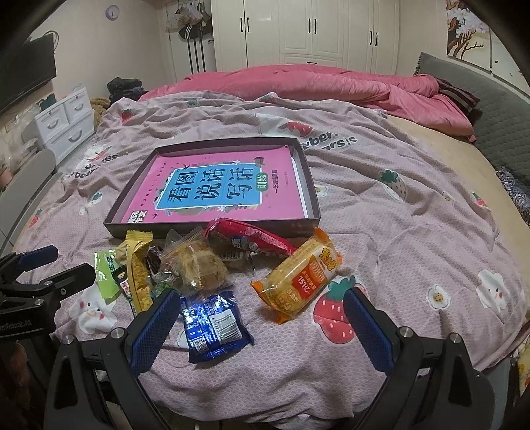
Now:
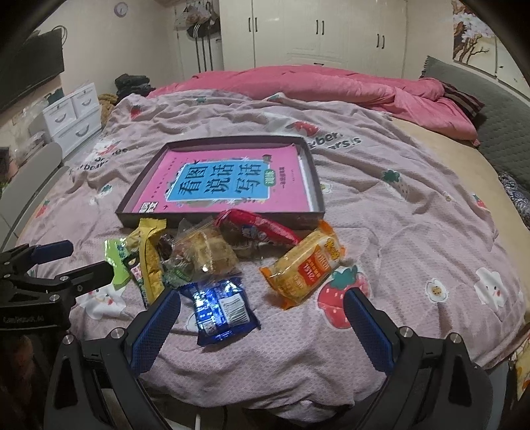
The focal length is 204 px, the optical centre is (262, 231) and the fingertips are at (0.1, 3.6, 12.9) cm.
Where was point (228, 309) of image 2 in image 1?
[219, 326]
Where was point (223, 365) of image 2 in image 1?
[216, 382]
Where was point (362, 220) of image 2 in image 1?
[359, 225]
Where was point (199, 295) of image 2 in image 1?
[189, 312]
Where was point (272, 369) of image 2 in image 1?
[266, 387]
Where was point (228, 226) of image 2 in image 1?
[217, 237]
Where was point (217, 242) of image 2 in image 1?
[205, 256]
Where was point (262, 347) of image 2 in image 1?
[256, 365]
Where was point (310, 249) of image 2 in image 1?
[304, 260]
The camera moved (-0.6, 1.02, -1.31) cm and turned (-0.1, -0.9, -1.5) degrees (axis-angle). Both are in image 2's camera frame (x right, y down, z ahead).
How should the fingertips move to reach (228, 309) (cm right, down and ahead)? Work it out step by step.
In image 1: (219, 326)
Lens distortion: too large to triangulate
Estimated depth ≈ 17.4 cm
Right of the camera ≈ -3.1 cm
Down from the camera ≈ 7.1 cm
Offset = (right, down, depth) - fingertips = (-3.1, 7.1, 17.4) - (0.1, 3.6, 12.9) = (-3.2, 3.5, 4.5) cm
Is that point where the fingertips would close? no
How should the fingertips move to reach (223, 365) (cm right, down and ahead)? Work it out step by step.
In image 1: (216, 382)
Lens distortion: too large to triangulate
Estimated depth ≈ 15.5 cm
Right of the camera ≈ -3.6 cm
Down from the camera ≈ 12.3 cm
Offset = (right, down, depth) - fingertips = (-3.6, 12.3, 15.5) - (0.1, 3.6, 12.9) = (-3.7, 8.7, 2.6) cm
Is that point where the fingertips would close? no
